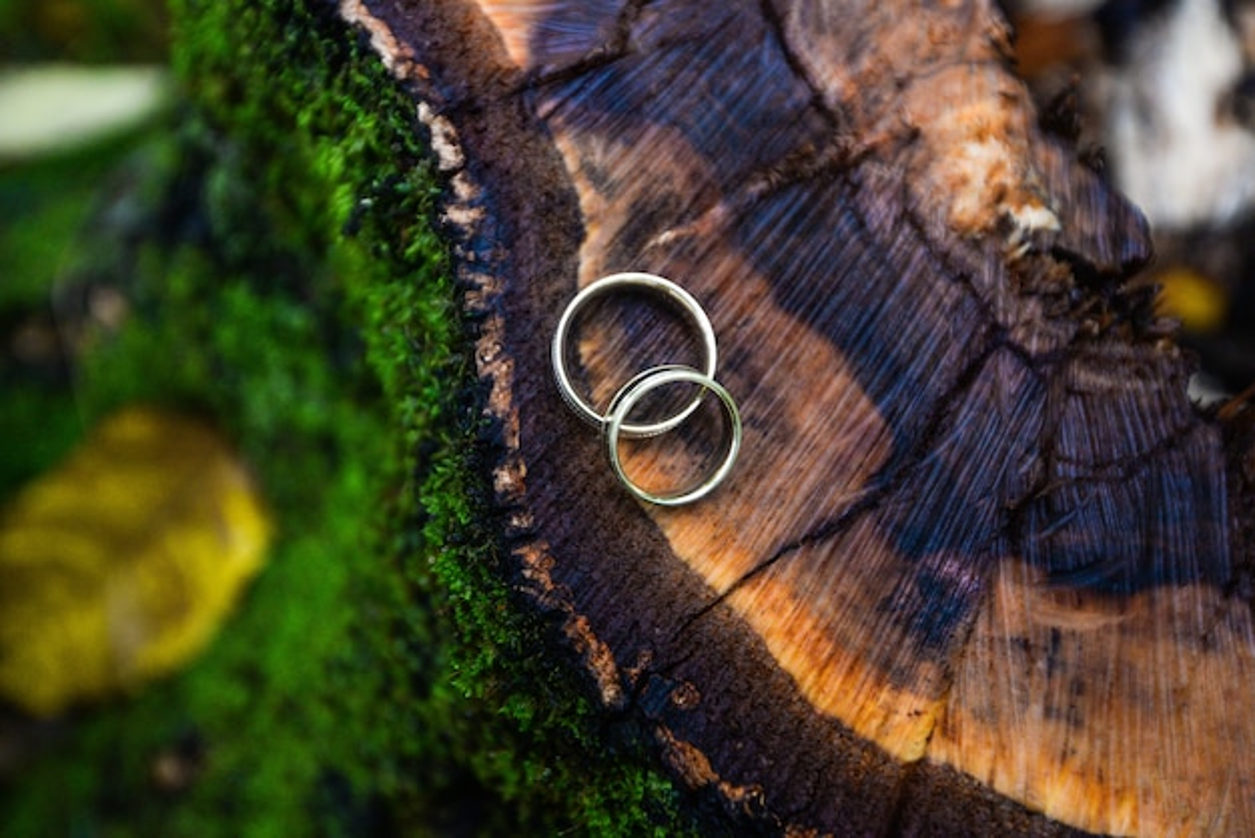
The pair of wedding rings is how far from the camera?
161 mm
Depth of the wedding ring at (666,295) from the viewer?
166 mm
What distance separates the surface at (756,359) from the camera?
167 mm
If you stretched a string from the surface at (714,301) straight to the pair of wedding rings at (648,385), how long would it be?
16 mm
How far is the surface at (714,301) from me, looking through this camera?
168 mm
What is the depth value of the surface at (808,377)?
167 mm
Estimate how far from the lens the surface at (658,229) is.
167 mm
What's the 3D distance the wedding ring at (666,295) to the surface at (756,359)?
15 mm
